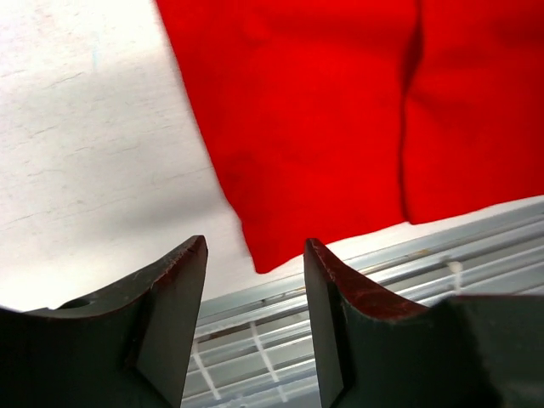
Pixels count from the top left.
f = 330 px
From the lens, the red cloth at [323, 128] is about 18 centimeters away.
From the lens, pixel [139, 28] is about 15 centimeters away.
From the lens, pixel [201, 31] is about 15 centimeters away.
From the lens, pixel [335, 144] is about 19 centimeters away.
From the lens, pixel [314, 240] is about 14 centimeters away.
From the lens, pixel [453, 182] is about 21 centimeters away.
